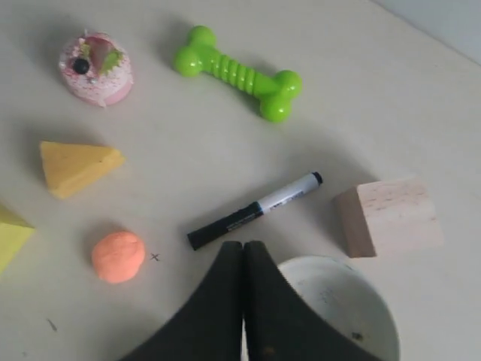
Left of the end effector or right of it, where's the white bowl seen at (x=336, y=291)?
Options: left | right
right
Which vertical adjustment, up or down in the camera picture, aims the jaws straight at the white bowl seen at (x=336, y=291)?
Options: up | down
down
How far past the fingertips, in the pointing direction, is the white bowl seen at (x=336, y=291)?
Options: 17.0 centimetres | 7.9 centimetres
17.0 centimetres
